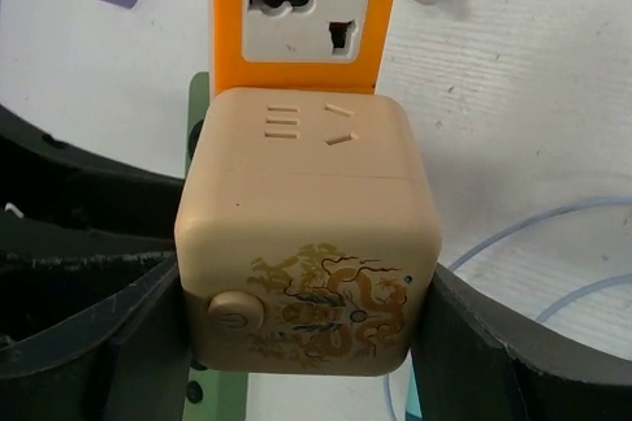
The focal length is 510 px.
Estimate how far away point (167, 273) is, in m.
0.122
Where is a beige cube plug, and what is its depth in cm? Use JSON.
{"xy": [311, 235], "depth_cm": 10.2}
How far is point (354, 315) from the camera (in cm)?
11.2
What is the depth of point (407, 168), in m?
0.115
